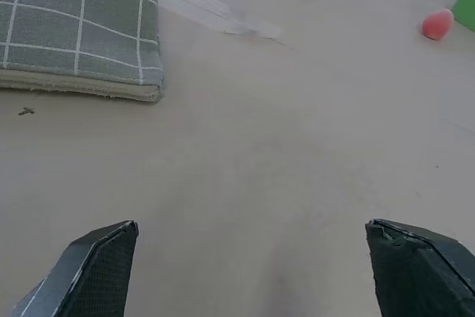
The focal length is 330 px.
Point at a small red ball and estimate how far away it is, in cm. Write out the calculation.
Pixel: (437, 24)
Endpoints: (428, 16), (448, 31)
Apparent size = √((448 − 428)² + (31 − 16)²) = 25 px
Actual size ≈ 3.1 cm
Depth = focal length × actual size / apparent size = 330 × 3.1 / 25 = 40.9 cm
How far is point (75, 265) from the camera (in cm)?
6.8
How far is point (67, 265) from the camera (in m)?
0.068
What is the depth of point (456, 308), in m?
0.060
